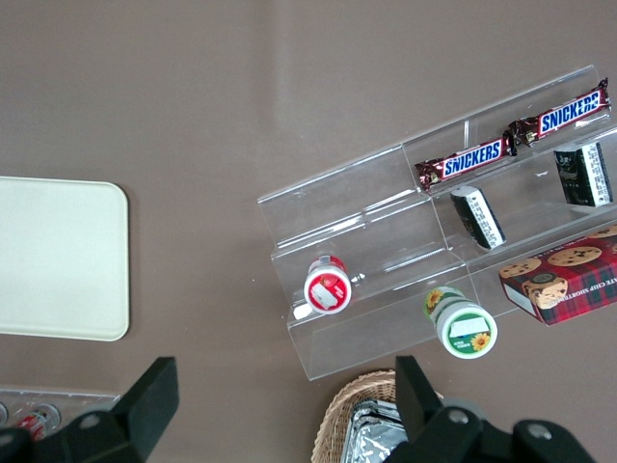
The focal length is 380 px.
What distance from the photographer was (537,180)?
0.562 metres

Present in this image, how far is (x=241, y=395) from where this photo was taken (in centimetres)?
62.8

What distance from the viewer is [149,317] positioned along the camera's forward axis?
61.6 centimetres

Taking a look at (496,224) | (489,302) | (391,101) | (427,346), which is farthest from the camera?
(427,346)

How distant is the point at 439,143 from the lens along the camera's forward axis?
0.557 m

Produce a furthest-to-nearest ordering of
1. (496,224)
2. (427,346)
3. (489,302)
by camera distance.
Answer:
1. (427,346)
2. (489,302)
3. (496,224)

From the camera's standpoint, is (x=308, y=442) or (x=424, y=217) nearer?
(x=424, y=217)

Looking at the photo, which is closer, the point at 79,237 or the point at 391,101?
the point at 391,101

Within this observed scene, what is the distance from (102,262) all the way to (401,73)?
539 mm

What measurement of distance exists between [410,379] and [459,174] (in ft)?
1.368

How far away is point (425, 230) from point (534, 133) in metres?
0.189

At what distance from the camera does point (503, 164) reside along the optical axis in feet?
1.649

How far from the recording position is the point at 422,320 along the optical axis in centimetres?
51.4

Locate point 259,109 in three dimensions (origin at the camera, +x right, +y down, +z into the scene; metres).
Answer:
(-0.080, -0.175, 0.562)

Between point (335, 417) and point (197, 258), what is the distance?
32.7 centimetres

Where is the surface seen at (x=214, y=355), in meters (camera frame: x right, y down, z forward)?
(-0.162, 0.205, 0.620)

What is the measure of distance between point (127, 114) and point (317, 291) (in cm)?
40.6

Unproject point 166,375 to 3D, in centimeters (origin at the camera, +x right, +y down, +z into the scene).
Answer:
(-5.1, 5.0, 13.1)

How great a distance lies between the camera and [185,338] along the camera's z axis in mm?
618

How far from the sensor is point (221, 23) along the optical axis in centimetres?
54.7

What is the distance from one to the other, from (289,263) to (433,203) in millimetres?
231

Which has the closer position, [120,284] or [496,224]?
[496,224]

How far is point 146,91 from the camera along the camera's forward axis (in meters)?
0.567
